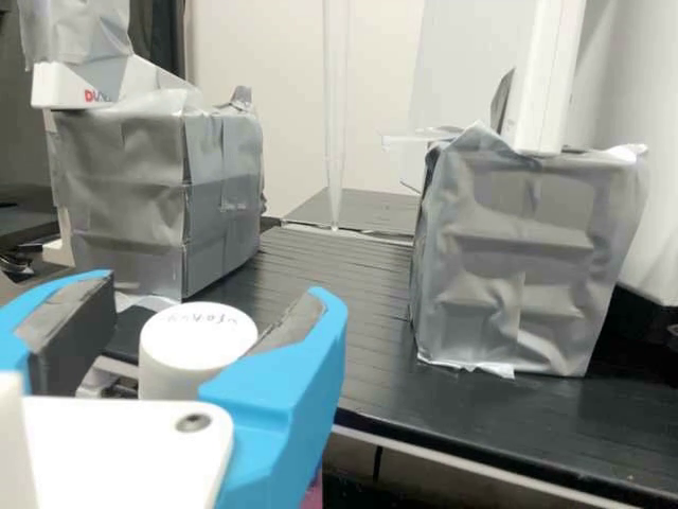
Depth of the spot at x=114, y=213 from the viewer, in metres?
Approximately 0.286 m.
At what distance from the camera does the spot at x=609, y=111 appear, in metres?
Approximately 0.263 m.
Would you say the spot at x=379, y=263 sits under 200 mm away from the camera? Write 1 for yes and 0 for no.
0
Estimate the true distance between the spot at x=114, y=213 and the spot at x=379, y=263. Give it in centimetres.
Approximately 20.4 cm.
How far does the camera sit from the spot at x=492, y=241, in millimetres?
Approximately 225 mm.
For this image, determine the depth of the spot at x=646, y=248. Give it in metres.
Approximately 0.239 m.
